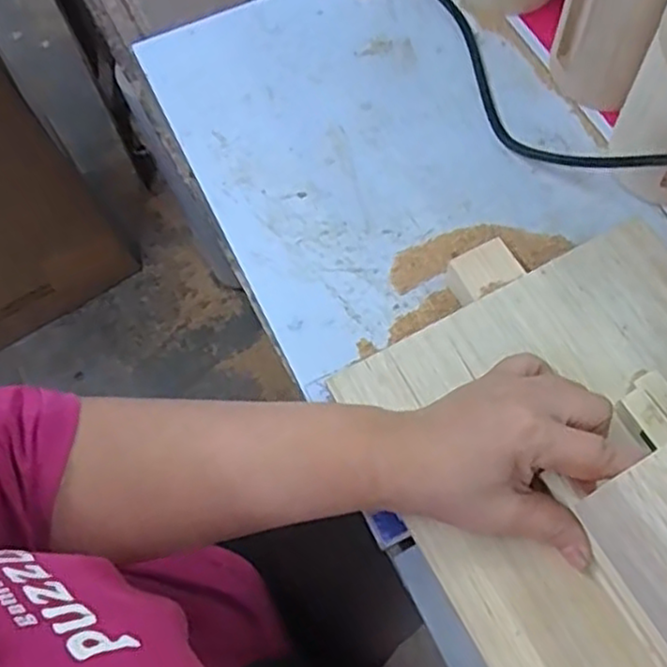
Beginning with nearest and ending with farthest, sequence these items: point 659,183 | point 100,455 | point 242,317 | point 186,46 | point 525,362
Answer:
point 100,455
point 525,362
point 659,183
point 186,46
point 242,317

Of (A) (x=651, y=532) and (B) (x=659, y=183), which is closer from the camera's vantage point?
(A) (x=651, y=532)

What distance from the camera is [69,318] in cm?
123.4

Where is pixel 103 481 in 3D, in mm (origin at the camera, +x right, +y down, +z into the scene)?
(-92, 60, 296)

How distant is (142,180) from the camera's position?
1306 mm

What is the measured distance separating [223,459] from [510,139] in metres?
0.300

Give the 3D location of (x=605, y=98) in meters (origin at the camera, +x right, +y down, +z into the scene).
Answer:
(0.180, -0.155, 0.463)

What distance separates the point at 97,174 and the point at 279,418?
1.181 metres

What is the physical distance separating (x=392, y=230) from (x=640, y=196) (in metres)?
0.162

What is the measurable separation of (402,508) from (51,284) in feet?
3.169

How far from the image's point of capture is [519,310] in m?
0.396

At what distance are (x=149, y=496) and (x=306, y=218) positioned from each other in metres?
0.226

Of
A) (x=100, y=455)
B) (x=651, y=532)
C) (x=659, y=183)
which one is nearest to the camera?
(x=651, y=532)

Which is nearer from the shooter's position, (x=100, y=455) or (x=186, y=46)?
(x=100, y=455)

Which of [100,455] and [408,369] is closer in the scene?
[100,455]

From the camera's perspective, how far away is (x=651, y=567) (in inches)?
10.76

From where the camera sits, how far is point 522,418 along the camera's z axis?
30.4 cm

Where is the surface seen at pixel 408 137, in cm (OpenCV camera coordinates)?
(5.3, -13.5, 49.3)

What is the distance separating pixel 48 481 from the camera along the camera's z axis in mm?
292

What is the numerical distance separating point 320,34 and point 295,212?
15.4 centimetres

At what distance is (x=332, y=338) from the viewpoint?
0.431 metres

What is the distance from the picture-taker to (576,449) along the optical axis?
304 mm

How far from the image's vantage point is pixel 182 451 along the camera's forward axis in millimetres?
304
